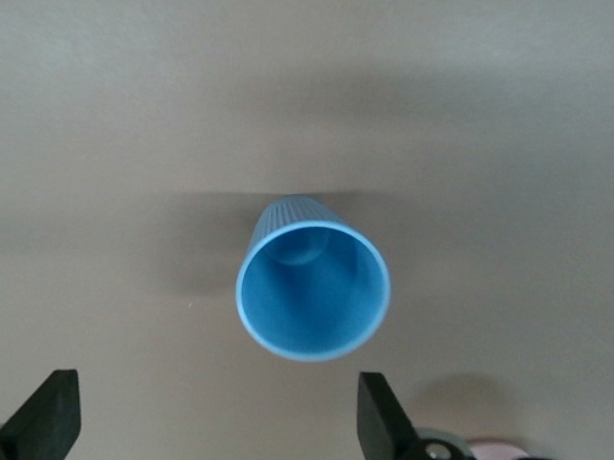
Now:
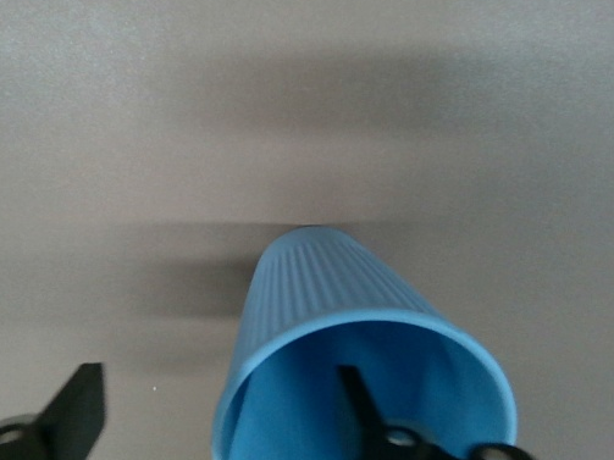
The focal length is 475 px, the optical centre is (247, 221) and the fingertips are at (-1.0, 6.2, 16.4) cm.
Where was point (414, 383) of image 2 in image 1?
[347, 284]
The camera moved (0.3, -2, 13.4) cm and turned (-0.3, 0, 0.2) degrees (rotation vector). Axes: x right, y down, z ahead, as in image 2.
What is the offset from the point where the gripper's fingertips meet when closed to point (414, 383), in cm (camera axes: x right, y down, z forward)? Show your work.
Match in image 1: (347, 284)
Lens distortion: small
With the camera's turn undone = (347, 284) rotated by (0.3, 0, -0.2) degrees = (347, 281)
Disparity in y = 281 - 383 = -102 px
Pixels from centre = 281 - 221 = 60 px
Depth = (focal length · move down - pixels from centre · move ahead) / disparity = (475 · (-2) - 60 · 13.4) / (-102) = (-950 - 804) / (-102) = -1754 / (-102) = 17.2 cm
Right of the camera = (x - centre x) · depth / focal length = (414 - 247) · 17.2 / 475 = 6.0 cm
Down from the camera = (y - centre y) · depth / focal length = (383 - 221) · 17.2 / 475 = 5.9 cm
From the fingertips = (right, down, depth) - fingertips = (6.0, 5.9, 17.2) - (-1.0, 6.2, 16.4) = (7.0, -0.3, 0.8) cm
Between the fingers? no
